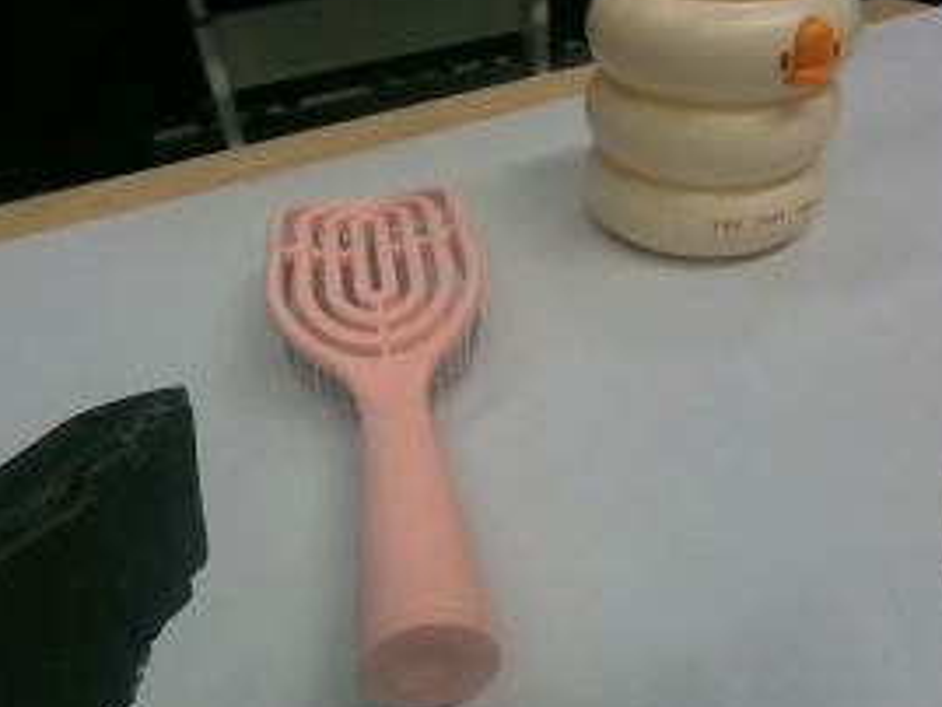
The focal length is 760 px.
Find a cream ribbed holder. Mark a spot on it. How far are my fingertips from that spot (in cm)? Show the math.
Where the fingertips would meet: at (569, 443), depth ~ 11.4 cm
Cream ribbed holder: at (723, 47), depth ~ 26.0 cm
Forward = object depth - fingertip depth = 26.0 - 11.4 = 14.6 cm
Right of the fingertips ~ 6.5 cm
Down from the fingertips ~ -12.6 cm
Total distance = sqrt(forward**2 + right**2 + down**2) = sqrt(14.6**2 + 6.5**2 + (-12.6)**2) = 20.4 cm
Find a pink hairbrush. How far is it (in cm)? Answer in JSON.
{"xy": [372, 260], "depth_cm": 27.0}
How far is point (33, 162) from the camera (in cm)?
159.3
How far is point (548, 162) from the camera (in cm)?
39.7
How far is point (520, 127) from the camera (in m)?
0.434
